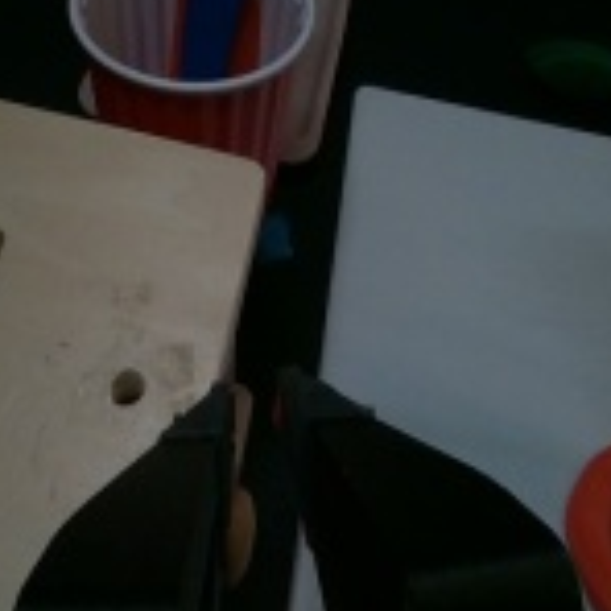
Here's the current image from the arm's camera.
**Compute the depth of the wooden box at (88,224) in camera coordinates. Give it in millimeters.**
The camera is 182 mm from the wooden box at (88,224).

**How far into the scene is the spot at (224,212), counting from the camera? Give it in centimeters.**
19.0 cm from the camera.

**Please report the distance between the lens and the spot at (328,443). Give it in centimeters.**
10.7 cm, roughly.

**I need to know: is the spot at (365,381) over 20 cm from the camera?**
Yep.

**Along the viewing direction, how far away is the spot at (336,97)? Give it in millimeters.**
I'd say 398 mm.

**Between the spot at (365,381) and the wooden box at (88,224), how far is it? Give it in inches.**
That's roughly 5.9 in.

